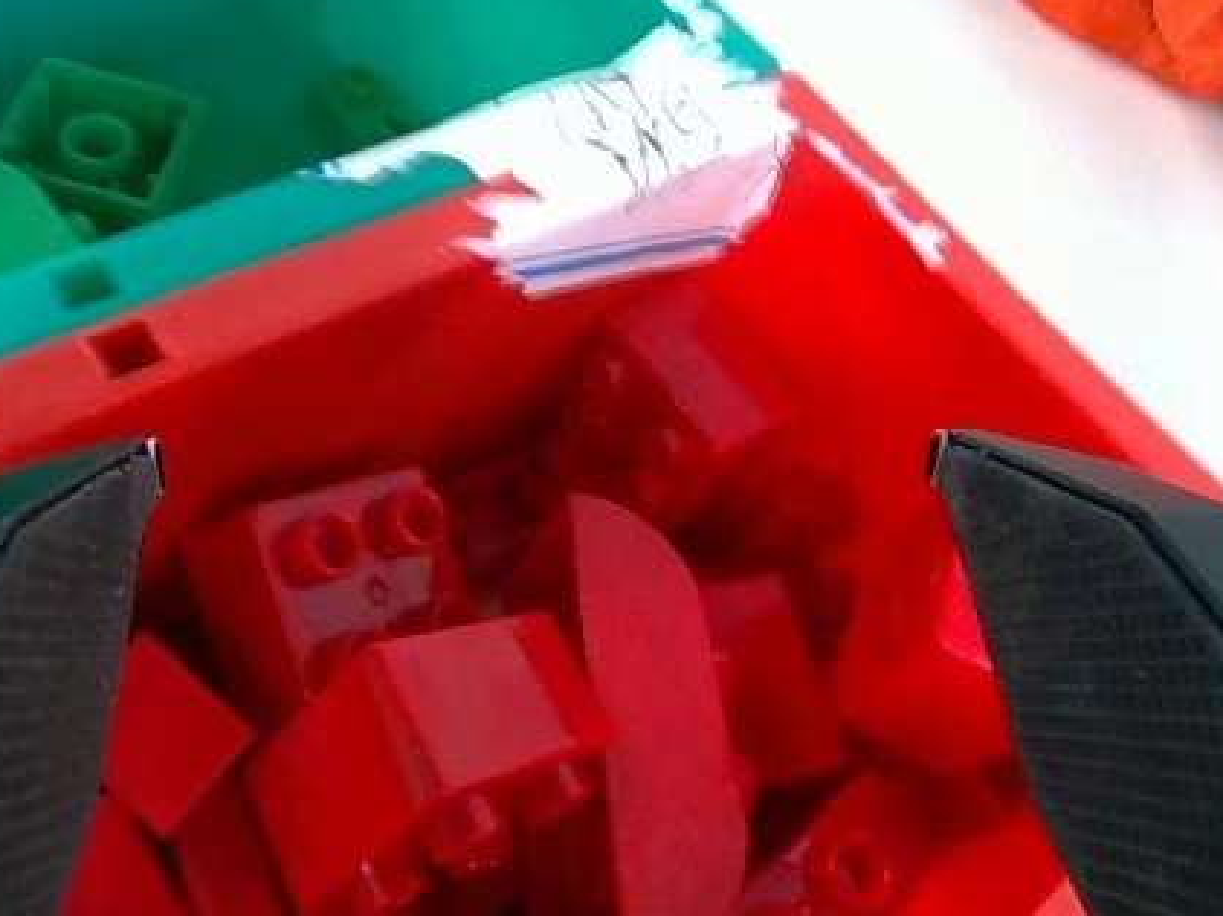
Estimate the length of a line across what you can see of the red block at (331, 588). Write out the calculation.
Real size ≈ 3.5 cm
Endpoints: (209, 638), (448, 542)
Apparent size = √((448 − 209)² + (638 − 542)²) = 258 px
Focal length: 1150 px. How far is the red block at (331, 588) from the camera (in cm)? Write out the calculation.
Distance = focal length × real size / apparent size = 1150 × 3.5 / 258 = 15.6 cm
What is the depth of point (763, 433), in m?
0.182
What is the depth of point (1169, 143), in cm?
35.8
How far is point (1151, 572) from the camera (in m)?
0.071
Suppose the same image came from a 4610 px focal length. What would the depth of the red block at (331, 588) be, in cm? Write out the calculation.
Distance = focal length × real size / apparent size = 4610 × 3.5 / 258 = 62.5 cm
